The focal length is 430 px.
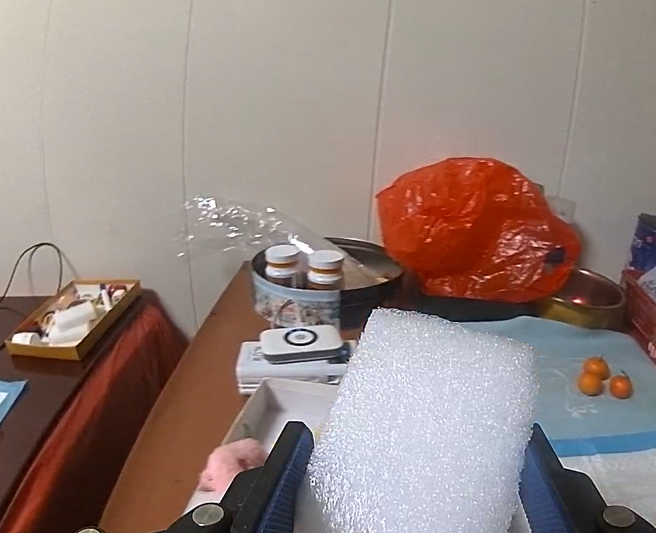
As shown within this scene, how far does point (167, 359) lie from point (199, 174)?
407 millimetres

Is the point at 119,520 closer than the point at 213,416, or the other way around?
the point at 119,520

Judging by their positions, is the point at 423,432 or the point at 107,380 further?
the point at 107,380

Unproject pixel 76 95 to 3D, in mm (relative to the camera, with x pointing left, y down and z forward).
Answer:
(575, -395, 800)

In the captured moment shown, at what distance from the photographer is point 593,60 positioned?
0.701 m

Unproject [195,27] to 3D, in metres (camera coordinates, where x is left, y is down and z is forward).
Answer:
(0.284, -0.479, 0.747)

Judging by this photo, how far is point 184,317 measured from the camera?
3.187 feet

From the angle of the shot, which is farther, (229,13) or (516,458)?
(229,13)

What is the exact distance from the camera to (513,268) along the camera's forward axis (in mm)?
613

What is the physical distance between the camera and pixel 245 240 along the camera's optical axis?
782mm

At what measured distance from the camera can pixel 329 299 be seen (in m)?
0.622

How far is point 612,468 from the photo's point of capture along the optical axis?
35.5 cm

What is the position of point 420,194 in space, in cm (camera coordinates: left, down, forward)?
(-14.5, -11.8, 67.9)

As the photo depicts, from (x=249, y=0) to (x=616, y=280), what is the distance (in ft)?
3.315

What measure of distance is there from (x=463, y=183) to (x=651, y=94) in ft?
1.818

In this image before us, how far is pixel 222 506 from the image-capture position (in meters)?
0.075

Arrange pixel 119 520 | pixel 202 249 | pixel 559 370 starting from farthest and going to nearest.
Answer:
pixel 202 249 > pixel 559 370 > pixel 119 520

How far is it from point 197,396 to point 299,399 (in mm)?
129

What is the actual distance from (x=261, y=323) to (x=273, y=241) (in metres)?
0.164

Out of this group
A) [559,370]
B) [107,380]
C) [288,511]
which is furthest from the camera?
[107,380]

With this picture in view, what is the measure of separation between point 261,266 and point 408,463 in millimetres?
634

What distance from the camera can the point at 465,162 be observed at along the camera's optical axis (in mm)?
667

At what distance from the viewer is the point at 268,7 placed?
0.729 meters
